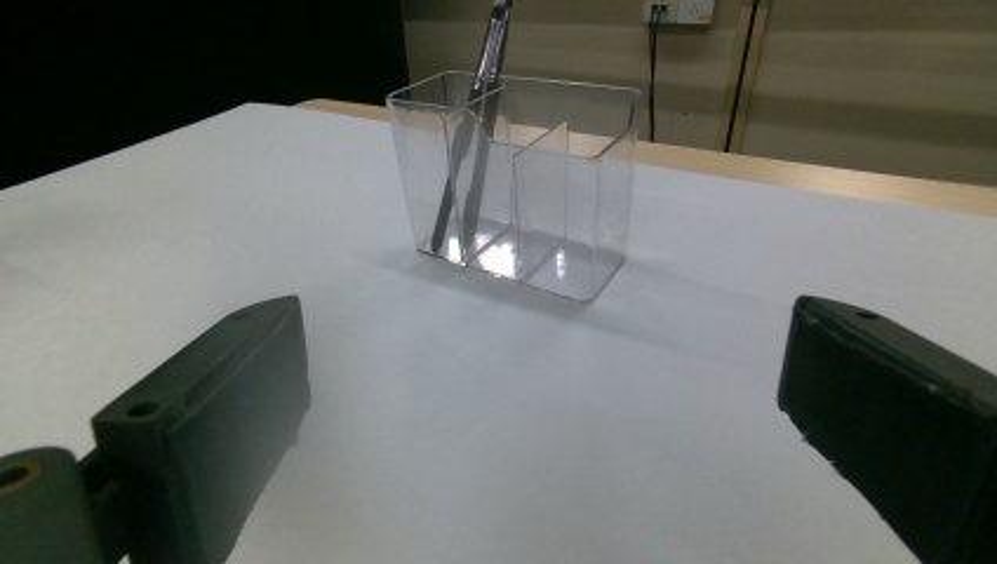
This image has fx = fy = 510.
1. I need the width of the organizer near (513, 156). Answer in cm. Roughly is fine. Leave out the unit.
13
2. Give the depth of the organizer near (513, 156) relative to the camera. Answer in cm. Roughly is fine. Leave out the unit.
25
